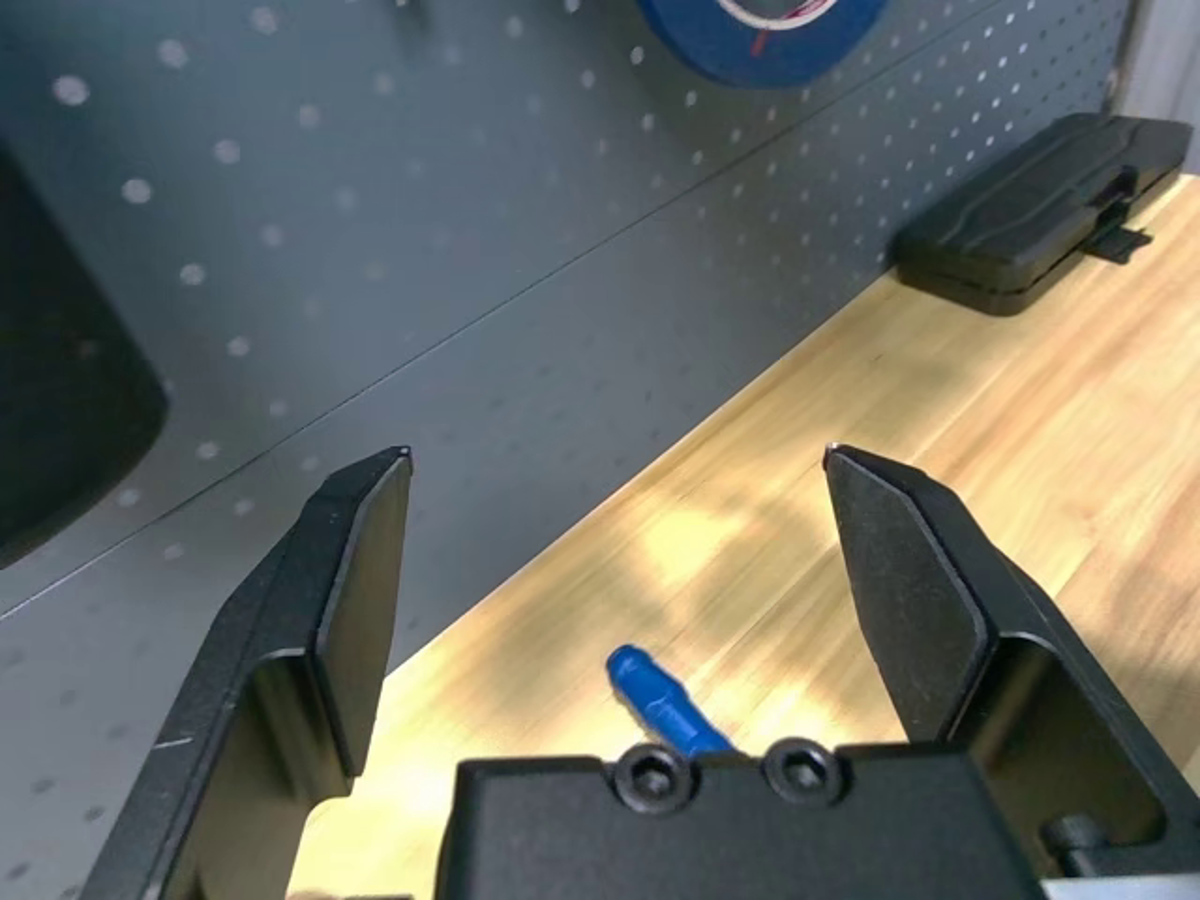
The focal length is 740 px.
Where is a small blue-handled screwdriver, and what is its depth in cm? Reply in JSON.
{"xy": [660, 702], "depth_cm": 28.0}
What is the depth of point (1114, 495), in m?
0.342
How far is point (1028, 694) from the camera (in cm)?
8.2
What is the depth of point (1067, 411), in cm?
38.2
